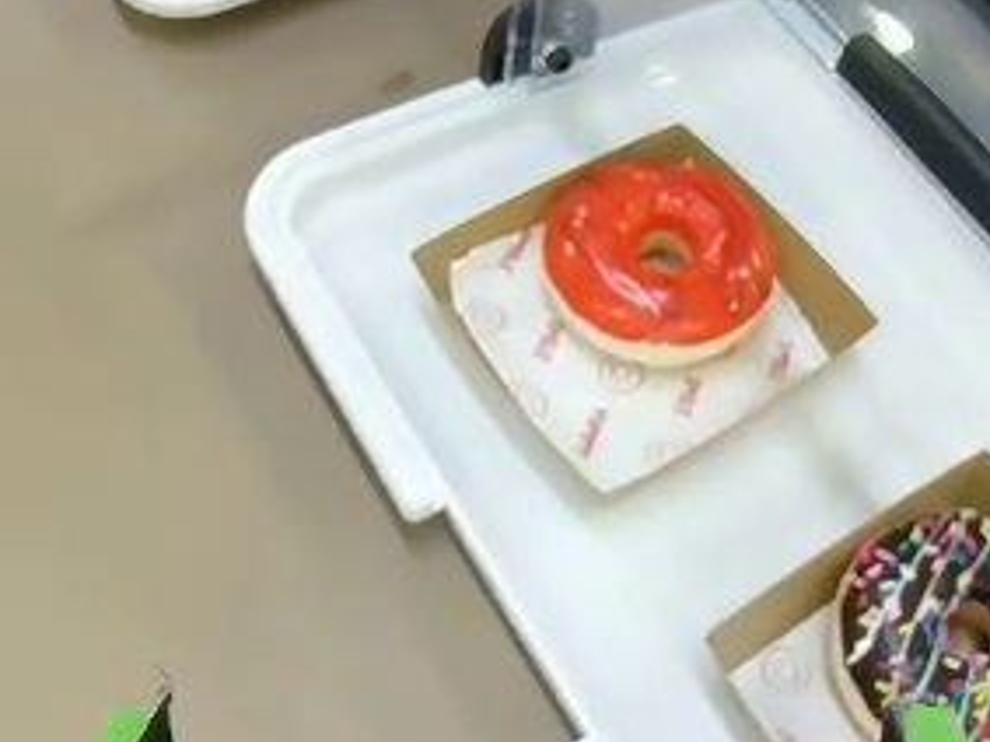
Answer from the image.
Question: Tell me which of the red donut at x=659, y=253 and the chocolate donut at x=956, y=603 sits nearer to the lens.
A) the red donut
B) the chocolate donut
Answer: B) the chocolate donut

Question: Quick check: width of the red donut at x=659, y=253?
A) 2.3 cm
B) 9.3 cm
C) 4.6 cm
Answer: B) 9.3 cm

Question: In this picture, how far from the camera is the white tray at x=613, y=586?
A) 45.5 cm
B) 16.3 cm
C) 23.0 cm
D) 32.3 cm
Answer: A) 45.5 cm

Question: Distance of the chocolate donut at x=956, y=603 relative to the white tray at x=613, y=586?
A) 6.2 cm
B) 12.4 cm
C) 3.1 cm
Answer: B) 12.4 cm

